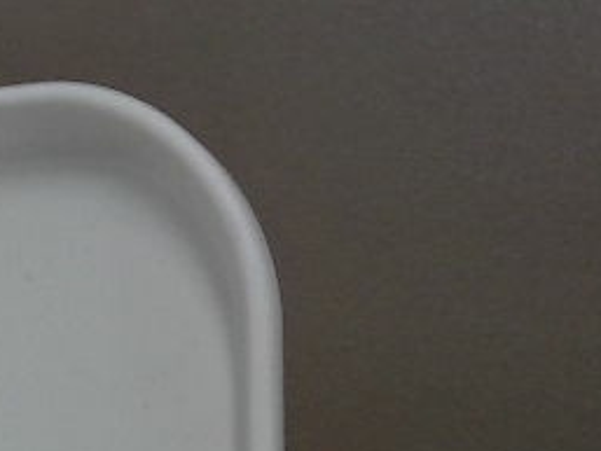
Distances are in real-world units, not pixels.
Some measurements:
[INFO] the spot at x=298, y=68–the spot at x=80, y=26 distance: 5 cm
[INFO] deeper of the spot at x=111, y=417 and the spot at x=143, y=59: The spot at x=143, y=59
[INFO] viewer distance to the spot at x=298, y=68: 24 cm
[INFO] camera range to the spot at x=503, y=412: 23 cm
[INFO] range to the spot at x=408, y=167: 24 cm
